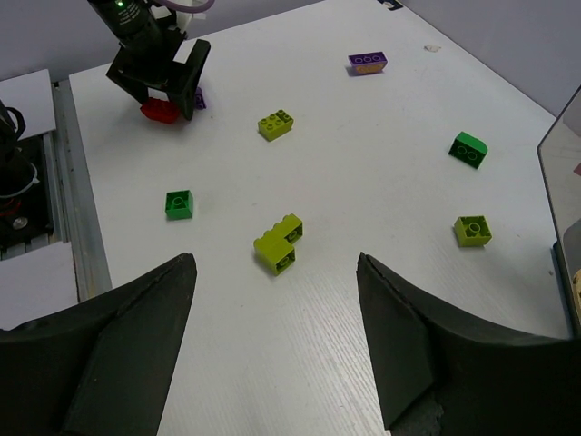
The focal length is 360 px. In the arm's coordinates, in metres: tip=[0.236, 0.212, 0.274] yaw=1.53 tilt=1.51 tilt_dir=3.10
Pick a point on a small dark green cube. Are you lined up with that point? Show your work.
Small dark green cube: at (180, 200)
Going straight down, the gripper lands at: (290, 388)
Offset right in the picture: about -0.150 m
Offset up in the picture: about 0.228 m
Picture right, in the arm's axes = (cos(yaw), sin(yaw)) = (cos(1.53), sin(1.53)) = (0.041, 0.999)
Picture up, in the arm's axes = (-sin(yaw), cos(yaw)) = (-0.999, 0.041)
Move = offset right * picture right + offset up * picture up = -0.150 * (0.041, 0.999) + 0.228 * (-0.999, 0.041) = (-0.234, -0.141) m
New position = tip + move = (0.236, 0.212) + (-0.234, -0.141) = (0.002, 0.071) m
Length of the move = sqrt((-0.234)^2 + (-0.141)^2) = 0.273 m
Lined up (within 0.02 m)? 0.273 >= 0.02, so no
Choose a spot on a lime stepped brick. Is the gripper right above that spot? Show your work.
Lime stepped brick: at (273, 126)
Going straight down, the gripper lands at: (290, 388)
Offset right in the picture: about -0.029 m
Offset up in the picture: about 0.364 m
Picture right, in the arm's axes = (cos(yaw), sin(yaw)) = (cos(1.53), sin(1.53)) = (0.041, 0.999)
Picture up, in the arm's axes = (-sin(yaw), cos(yaw)) = (-0.999, 0.041)
Move = offset right * picture right + offset up * picture up = -0.029 * (0.041, 0.999) + 0.364 * (-0.999, 0.041) = (-0.365, -0.014) m
New position = tip + move = (0.236, 0.212) + (-0.365, -0.014) = (-0.129, 0.198) m
Length of the move = sqrt((-0.365)^2 + (-0.014)^2) = 0.365 m
Lined up (within 0.02 m)? 0.365 >= 0.02, so no
